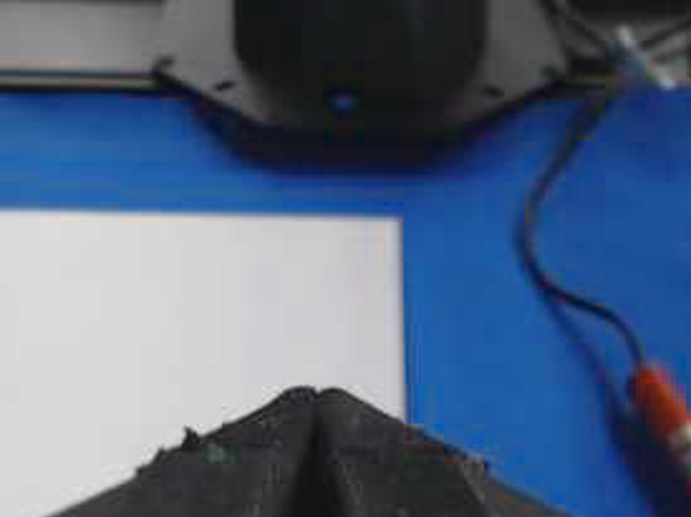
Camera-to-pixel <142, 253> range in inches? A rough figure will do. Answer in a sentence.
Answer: Pixel <142, 253> sits about 24 inches away.
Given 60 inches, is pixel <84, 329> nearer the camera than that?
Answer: yes
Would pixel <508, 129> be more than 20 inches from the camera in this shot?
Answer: yes
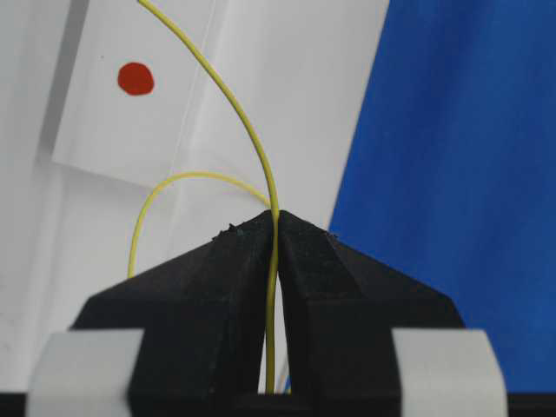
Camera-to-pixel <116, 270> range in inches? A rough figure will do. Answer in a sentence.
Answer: Pixel <116, 270> sits about 11 inches away.
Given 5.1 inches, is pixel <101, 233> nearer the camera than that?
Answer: no
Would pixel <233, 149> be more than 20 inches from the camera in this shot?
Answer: no
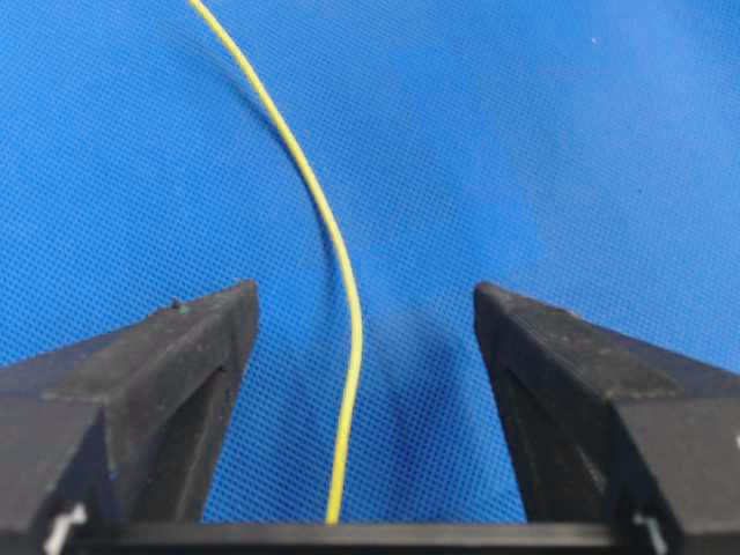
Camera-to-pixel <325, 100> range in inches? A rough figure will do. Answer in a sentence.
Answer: Pixel <325, 100> sits about 8 inches away.
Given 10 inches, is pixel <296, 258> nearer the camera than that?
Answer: yes
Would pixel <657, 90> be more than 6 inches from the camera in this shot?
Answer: yes
